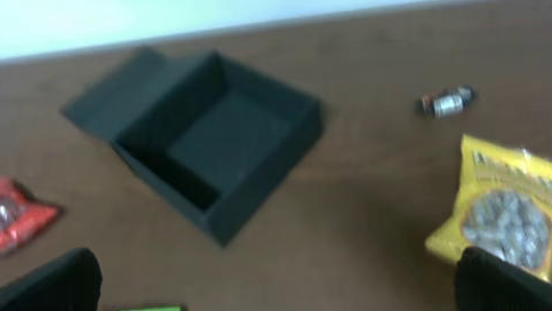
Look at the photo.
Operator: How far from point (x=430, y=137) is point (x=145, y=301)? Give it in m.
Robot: 0.394 m
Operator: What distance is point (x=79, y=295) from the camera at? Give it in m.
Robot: 0.088 m
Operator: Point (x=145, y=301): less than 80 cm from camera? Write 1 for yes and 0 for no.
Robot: 1
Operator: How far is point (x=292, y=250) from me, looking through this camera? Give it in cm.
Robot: 42.1 cm
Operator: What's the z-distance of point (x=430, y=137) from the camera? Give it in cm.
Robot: 47.6 cm
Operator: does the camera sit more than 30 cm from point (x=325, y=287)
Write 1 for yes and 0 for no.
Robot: 1
